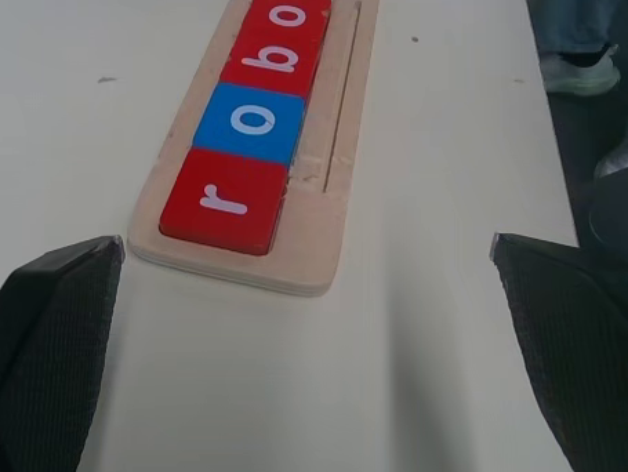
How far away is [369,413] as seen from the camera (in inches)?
5.77

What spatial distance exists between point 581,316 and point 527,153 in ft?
0.456

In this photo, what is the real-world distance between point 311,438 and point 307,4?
17.3 centimetres

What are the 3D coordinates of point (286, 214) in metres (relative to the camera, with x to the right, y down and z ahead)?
(-0.009, -0.007, 0.172)

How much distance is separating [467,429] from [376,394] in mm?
24

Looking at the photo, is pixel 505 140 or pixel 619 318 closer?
pixel 619 318

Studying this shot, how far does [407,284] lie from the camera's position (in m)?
0.169

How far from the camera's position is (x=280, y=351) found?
0.153 metres

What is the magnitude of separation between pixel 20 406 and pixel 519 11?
0.266 m

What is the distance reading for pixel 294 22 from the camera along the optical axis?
0.220 m

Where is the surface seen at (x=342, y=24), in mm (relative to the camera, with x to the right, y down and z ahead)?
(12, -90, 229)

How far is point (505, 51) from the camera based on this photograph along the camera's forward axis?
23.9cm

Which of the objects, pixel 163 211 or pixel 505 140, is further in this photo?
pixel 505 140

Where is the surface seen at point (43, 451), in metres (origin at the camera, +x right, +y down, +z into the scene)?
(-0.034, 0.027, 0.067)

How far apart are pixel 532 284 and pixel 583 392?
0.019m

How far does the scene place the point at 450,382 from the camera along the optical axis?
0.504ft

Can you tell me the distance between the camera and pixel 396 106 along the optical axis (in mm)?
211

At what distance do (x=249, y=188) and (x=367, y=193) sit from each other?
0.138ft

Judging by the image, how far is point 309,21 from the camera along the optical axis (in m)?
0.221

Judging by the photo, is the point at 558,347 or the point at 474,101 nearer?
the point at 558,347

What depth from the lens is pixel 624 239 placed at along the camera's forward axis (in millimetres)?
370

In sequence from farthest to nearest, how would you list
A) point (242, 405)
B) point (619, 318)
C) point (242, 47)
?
point (242, 47), point (242, 405), point (619, 318)

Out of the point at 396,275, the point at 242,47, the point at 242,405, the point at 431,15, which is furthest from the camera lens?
the point at 431,15
